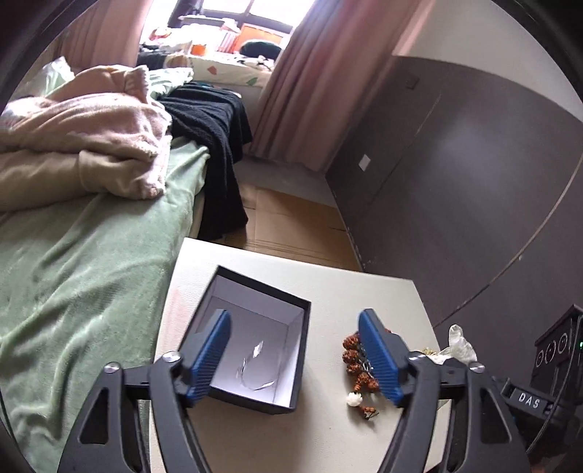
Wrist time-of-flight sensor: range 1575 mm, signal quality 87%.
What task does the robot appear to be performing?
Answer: The robot appears to be picking up small items from the table, possibly to place them in the open box.
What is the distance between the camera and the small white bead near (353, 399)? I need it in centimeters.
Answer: roughly 20.7 cm
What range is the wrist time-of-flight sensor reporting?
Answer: The wrist time-of-flight sensor is reporting a range of 1575 mm.
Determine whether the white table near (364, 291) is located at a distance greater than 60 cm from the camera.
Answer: no
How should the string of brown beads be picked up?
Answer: Gently, without pulling the strand
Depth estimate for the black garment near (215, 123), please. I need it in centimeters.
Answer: roughly 54.3 cm
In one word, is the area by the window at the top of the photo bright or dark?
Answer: Bright
